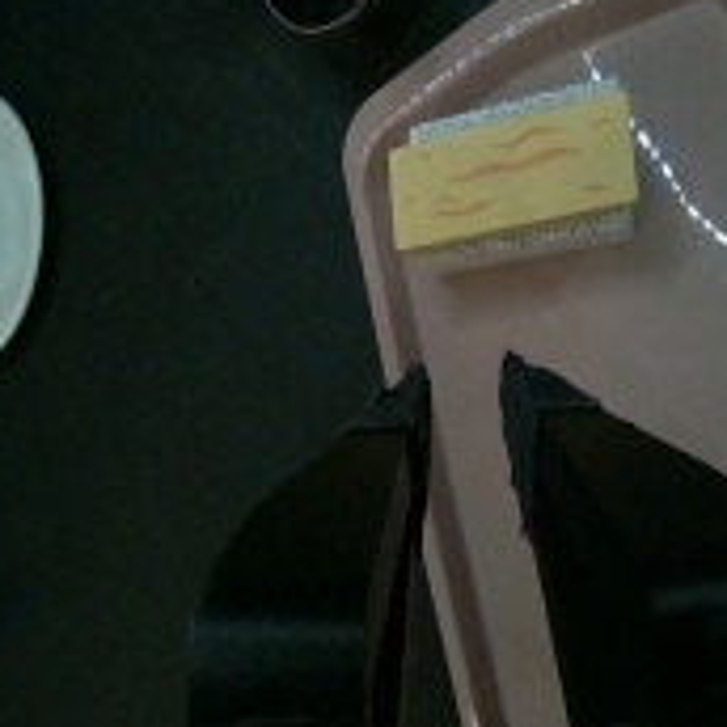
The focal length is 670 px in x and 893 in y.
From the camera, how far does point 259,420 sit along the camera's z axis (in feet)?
0.860

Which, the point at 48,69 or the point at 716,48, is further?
the point at 48,69

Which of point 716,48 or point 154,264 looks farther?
point 154,264

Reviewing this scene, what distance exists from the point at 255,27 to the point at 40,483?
0.176 m

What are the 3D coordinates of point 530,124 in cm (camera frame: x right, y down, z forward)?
(4.9, -5.2, 18.8)

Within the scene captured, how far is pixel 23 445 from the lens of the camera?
0.313 m

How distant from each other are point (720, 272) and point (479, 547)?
103 millimetres

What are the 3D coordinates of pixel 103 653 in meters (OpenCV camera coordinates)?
(-0.107, 0.089, 0.292)

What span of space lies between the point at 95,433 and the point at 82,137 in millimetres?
98

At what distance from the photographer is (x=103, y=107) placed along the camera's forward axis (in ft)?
0.981

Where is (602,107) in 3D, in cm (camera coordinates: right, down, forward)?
(6.8, -5.4, 17.9)

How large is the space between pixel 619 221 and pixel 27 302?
0.248 m

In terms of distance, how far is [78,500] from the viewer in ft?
0.982

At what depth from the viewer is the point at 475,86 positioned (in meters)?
0.223

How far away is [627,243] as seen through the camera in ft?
0.677

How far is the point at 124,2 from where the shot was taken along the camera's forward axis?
0.296 m

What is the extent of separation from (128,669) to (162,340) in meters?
0.102

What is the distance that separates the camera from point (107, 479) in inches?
11.52

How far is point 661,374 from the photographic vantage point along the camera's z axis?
0.663 feet

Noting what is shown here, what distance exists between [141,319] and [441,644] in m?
0.158

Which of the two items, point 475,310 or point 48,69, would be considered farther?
point 48,69
